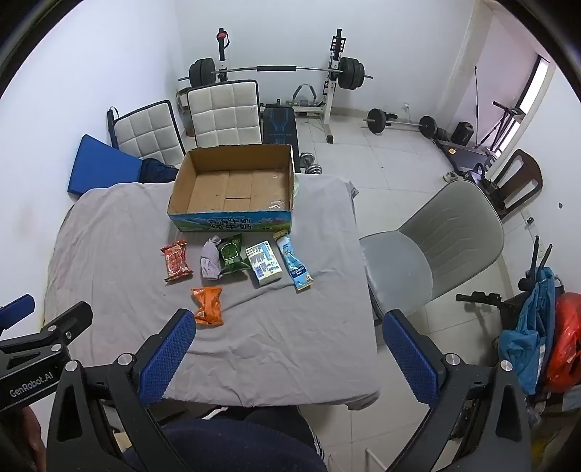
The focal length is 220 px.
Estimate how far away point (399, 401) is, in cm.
93.1
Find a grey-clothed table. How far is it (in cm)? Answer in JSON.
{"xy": [290, 326], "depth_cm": 49.4}
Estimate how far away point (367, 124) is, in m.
2.06
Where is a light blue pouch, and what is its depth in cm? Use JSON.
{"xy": [293, 265], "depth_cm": 55.8}
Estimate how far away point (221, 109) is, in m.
1.01
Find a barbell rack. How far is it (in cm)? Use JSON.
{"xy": [276, 68], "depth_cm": 141.1}
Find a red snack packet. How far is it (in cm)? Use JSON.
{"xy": [175, 261], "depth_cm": 53.6}
